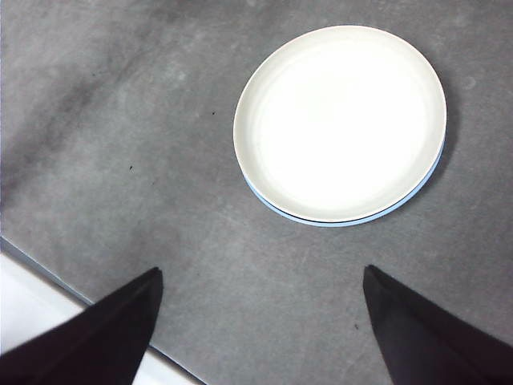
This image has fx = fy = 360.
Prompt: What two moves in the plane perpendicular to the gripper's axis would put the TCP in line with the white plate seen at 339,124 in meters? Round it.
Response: 0.08 m to the right, 0.00 m up

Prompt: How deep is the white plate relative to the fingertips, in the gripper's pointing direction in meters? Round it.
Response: 0.27 m

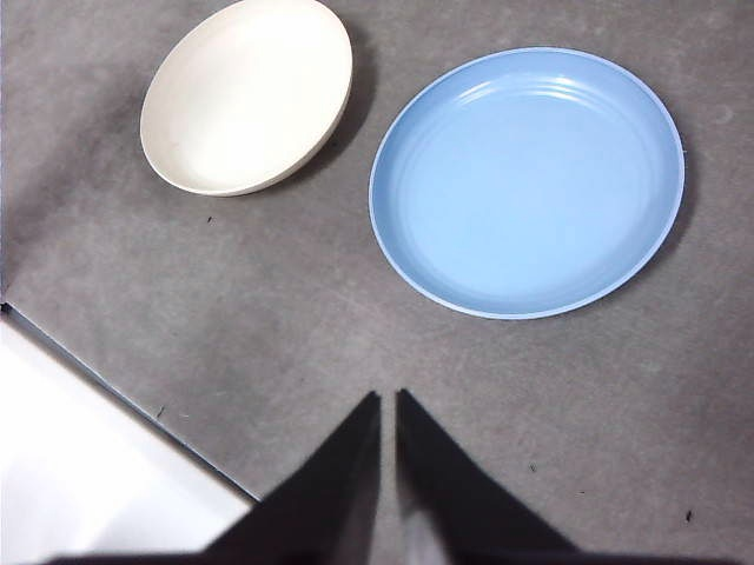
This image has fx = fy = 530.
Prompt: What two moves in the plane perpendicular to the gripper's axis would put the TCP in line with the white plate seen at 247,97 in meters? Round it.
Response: 0.12 m to the left, 0.05 m up

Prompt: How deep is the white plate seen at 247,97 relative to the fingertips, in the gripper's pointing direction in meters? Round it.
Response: 0.40 m

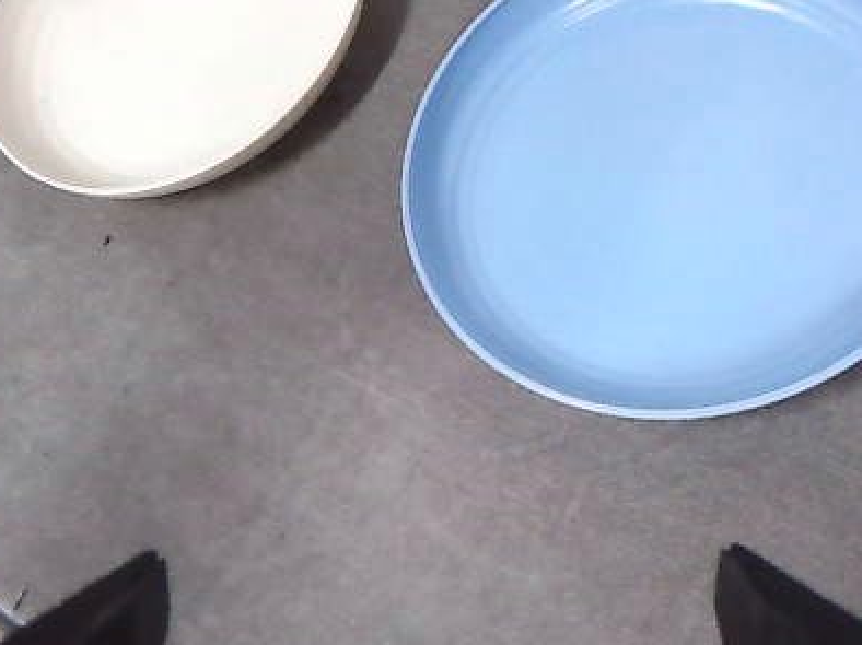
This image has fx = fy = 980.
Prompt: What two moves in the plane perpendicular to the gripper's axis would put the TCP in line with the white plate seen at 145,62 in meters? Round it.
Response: 0.14 m to the left, 0.03 m up

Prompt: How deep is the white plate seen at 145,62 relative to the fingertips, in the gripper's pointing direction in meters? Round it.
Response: 0.38 m

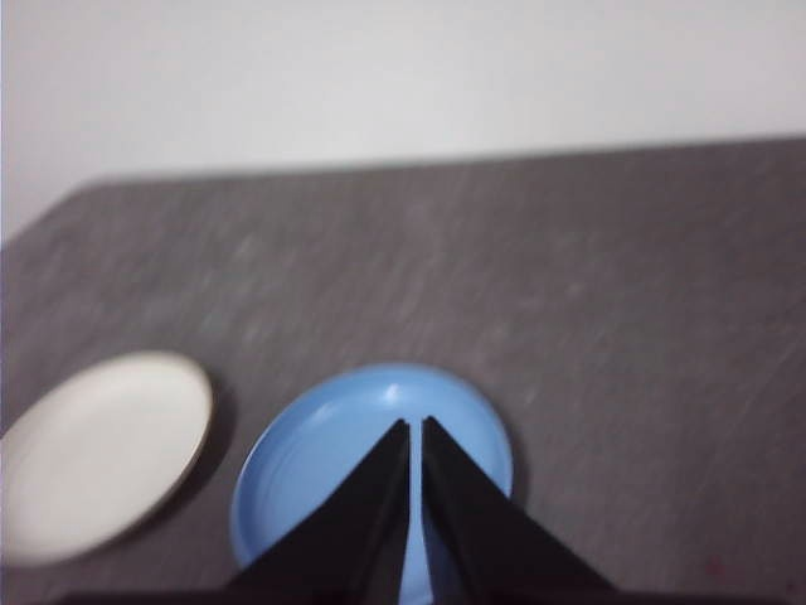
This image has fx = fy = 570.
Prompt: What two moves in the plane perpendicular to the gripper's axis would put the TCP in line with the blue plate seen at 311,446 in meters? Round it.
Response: 0.08 m to the left, 0.20 m down

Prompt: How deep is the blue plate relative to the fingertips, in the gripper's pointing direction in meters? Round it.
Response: 0.28 m

